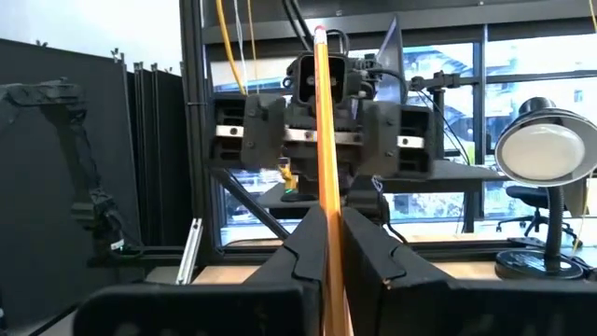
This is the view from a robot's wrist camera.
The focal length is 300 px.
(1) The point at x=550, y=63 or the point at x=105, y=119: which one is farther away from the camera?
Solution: point at x=550, y=63
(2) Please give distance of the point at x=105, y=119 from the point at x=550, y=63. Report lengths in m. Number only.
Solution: 4.18
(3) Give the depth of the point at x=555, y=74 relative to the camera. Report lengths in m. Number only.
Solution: 3.13
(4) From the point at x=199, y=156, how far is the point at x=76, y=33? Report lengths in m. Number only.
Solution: 2.41
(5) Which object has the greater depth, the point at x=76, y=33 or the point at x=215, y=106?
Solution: point at x=76, y=33
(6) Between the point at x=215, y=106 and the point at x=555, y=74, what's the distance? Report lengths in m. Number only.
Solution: 4.06
